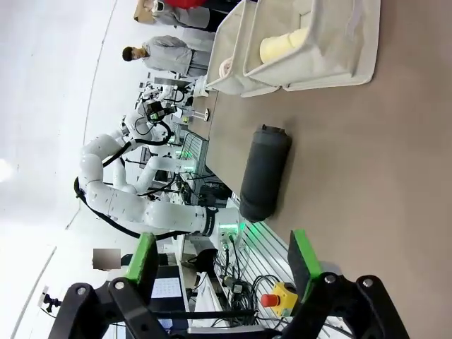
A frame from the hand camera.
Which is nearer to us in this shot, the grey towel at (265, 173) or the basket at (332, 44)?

Measured from the camera, the closer of the grey towel at (265, 173) and the basket at (332, 44) is the basket.

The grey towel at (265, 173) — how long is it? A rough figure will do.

From one end to the other, the grey towel at (265, 173) is roughly 8 inches.

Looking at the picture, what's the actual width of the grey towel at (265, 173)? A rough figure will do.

In reality, the grey towel at (265, 173) is 3 inches wide.

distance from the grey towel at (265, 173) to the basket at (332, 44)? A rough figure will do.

The actual distance between the grey towel at (265, 173) and the basket at (332, 44) is close to 11 inches.

